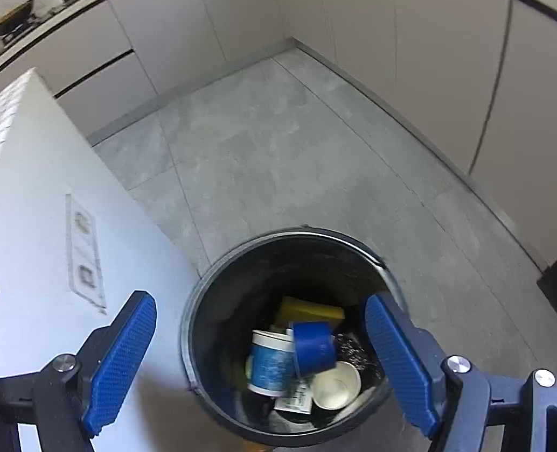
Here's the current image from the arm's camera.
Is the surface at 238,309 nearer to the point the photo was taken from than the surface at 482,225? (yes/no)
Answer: yes
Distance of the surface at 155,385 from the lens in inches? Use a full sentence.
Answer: The camera depth at the surface at 155,385 is 17.3 in.
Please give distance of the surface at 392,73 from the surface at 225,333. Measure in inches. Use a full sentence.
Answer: The 3D distance between the surface at 392,73 and the surface at 225,333 comes to 44.7 in.
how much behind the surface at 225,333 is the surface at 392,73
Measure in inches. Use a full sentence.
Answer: From the viewpoint, the surface at 392,73 is farther than the surface at 225,333 by approximately 28.0 in.
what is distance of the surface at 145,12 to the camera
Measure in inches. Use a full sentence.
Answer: In camera coordinates, the surface at 145,12 has a depth of 50.1 in.
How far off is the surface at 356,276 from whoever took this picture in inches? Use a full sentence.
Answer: From where the picture was taken, the surface at 356,276 is about 14.9 in away.
